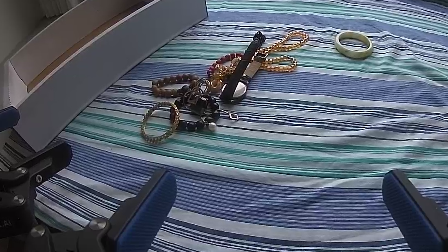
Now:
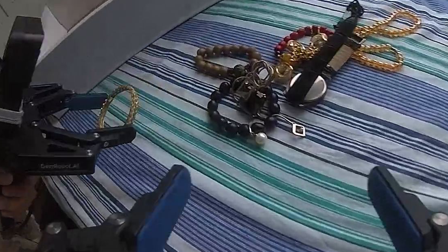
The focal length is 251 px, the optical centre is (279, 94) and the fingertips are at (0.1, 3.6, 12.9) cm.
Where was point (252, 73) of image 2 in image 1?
[196, 87]
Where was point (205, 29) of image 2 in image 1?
[154, 68]
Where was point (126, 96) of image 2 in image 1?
[102, 123]
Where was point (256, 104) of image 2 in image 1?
[202, 107]
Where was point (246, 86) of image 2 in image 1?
[194, 96]
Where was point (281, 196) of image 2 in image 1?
[232, 157]
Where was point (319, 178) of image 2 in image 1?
[254, 141]
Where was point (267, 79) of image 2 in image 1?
[206, 90]
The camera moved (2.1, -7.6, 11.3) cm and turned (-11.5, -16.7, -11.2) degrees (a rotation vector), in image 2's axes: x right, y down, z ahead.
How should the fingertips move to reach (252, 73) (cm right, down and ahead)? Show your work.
Match in image 1: (196, 87)
Lens distortion: small
With the camera's turn undone = (196, 87) rotated by (11.5, 16.7, 11.2) degrees = (278, 28)
Parallax in y = 28 - 73 = -45 px
Pixels from centre = 28 - 94 = -66 px
Depth = (focal length · move down - pixels from centre · move ahead) / parallax = (251 · (-7.6) - (-66) · 11.3) / (-45) = (-1907.6 - (-745.8)) / (-45) = -1161.8 / (-45) = 25.8 cm
Right of the camera = (x - centre x) · depth / focal length = (252 - 279) · 25.8 / 251 = -2.8 cm
Down from the camera = (y - centre y) · depth / focal length = (73 - 94) · 25.8 / 251 = -2.2 cm
Offset = (right, down, depth) - fingertips = (-2.8, -2.2, 25.8) - (0.1, 3.6, 12.9) = (-2.9, -5.8, 12.9) cm
If I closed now, would that point be between the fingertips? no
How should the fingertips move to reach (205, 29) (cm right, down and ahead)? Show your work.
Match in image 1: (154, 68)
Lens distortion: too large to triangulate
Depth ≈ 33.3 cm
Right of the camera ≈ -10.4 cm
Down from the camera ≈ -9.0 cm
Offset = (right, down, depth) - fingertips = (-10.4, -9.0, 33.3) - (0.1, 3.6, 12.9) = (-10.5, -12.6, 20.4) cm
If I closed now, would that point be between the fingertips? no
